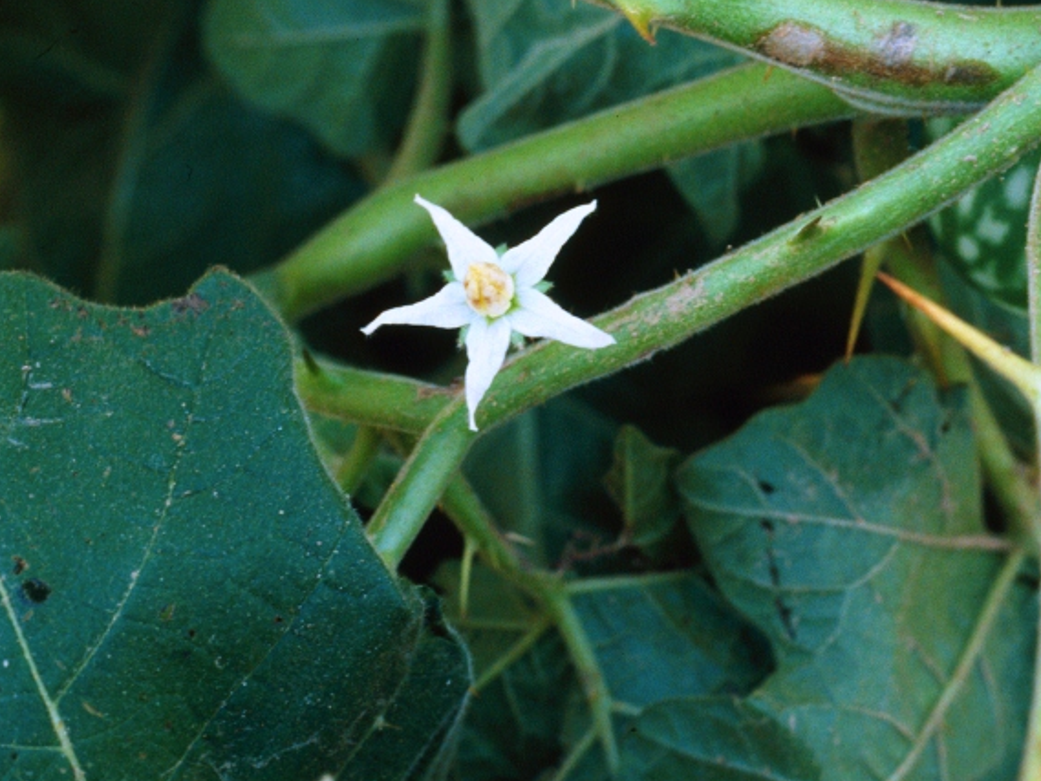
Measured point to point, the white star-shaped flower at (496, 299) and point (194, 631) are 3.9 cm apart.
The z-distance from the camera to the white star-shaped flower is 19.4 cm.
The picture puts point (838, 450) at a depth of 24.2 cm.
The vector from point (165, 609) to point (379, 697) has a length of 1.9 cm.
The depth of point (165, 609) is 20.3 cm.
The picture puts point (194, 631) at a depth of 20.3 cm.
Measured from the camera, point (379, 697) is 20.9 cm away.
